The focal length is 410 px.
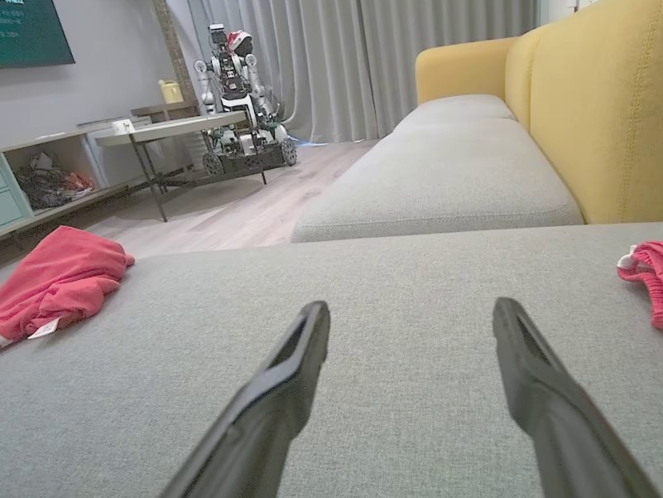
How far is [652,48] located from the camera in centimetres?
50.1

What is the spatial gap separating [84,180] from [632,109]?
2859 mm

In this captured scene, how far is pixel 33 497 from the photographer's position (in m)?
0.29

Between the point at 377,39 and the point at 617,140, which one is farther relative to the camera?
the point at 377,39

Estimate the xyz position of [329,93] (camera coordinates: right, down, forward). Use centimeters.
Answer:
(0.0, -146.4, 402.6)

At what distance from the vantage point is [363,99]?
12.899 feet

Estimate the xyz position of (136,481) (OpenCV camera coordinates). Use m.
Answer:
(-0.127, 0.152, 0.280)

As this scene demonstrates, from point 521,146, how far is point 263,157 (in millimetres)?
2385

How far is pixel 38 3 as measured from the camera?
8.905 ft

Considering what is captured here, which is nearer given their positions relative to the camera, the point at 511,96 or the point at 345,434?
the point at 345,434

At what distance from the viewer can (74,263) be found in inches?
22.31

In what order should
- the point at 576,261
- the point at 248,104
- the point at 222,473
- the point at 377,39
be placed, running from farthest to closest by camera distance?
the point at 377,39 → the point at 248,104 → the point at 576,261 → the point at 222,473

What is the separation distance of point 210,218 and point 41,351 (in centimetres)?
190.5

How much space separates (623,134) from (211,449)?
69.9cm

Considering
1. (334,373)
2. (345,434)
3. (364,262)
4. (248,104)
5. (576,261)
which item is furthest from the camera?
(248,104)

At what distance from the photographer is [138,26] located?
3.51m

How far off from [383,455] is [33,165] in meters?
2.96

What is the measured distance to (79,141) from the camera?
8.569 feet

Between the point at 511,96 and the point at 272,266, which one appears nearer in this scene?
the point at 272,266

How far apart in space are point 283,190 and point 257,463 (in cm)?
260.2

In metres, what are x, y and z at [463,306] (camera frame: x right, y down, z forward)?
(0.117, 0.051, 0.348)

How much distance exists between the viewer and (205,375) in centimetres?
35.1

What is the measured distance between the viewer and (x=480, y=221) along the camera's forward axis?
2.288ft
